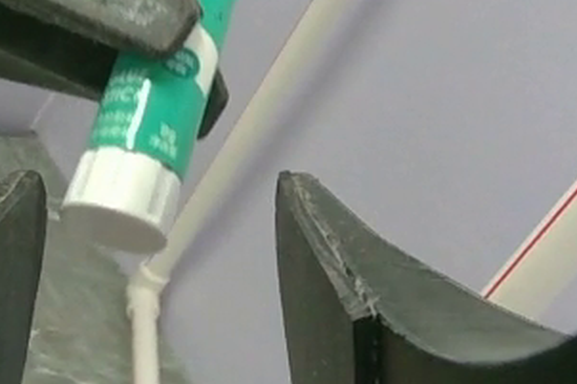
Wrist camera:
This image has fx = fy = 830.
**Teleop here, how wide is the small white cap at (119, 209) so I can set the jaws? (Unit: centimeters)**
Around 2cm, I'd say.

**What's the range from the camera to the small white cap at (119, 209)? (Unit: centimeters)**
Maybe 14cm.

